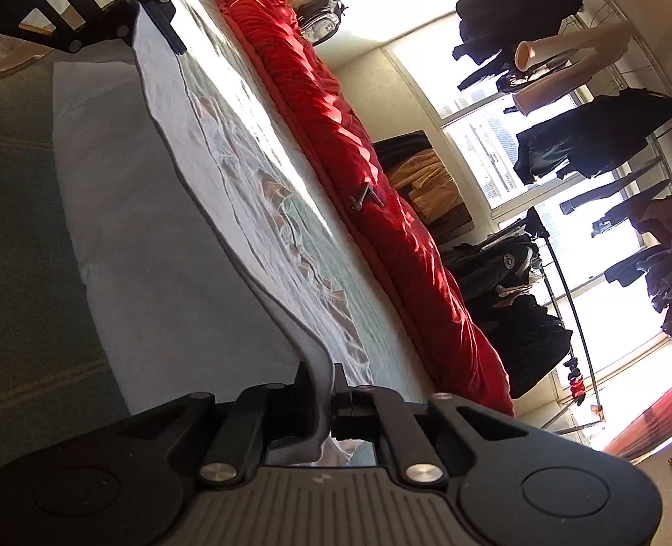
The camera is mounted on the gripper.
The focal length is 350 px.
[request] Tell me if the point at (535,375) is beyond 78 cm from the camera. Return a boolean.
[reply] True
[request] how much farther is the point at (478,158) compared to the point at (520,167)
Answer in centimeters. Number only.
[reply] 38
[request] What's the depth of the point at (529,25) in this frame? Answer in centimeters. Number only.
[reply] 134
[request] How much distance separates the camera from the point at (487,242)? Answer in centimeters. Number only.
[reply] 196
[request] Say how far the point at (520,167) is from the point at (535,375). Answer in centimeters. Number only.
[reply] 125
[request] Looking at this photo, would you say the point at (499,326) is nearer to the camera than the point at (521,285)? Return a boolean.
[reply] False
